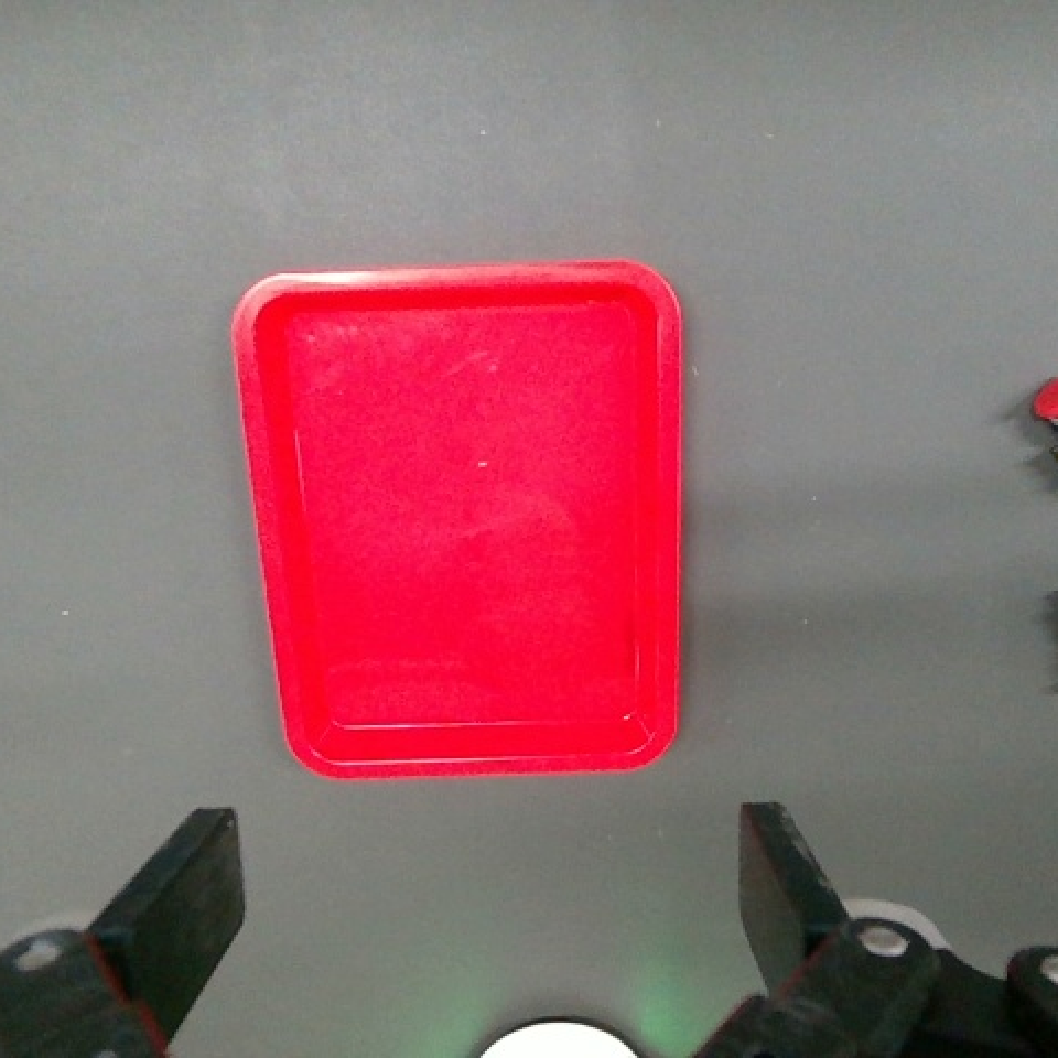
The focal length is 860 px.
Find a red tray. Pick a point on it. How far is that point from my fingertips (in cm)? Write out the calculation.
Where the fingertips would meet: pixel (493, 861), depth ≈ 16.4 cm
Red tray: pixel (463, 430), depth ≈ 54.4 cm
Forward = object depth - fingertip depth = 54.4 - 16.4 = 38.0 cm
Right of the fingertips ≈ -4.2 cm
Down from the fingertips ≈ -13.1 cm
Straight-line distance = √(forward² + right² + down²) = √(38.0² + (-4.2)² + (-13.1)²) = 40.4 cm
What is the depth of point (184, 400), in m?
0.536
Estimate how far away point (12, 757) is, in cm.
60.1
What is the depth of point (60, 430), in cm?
54.0
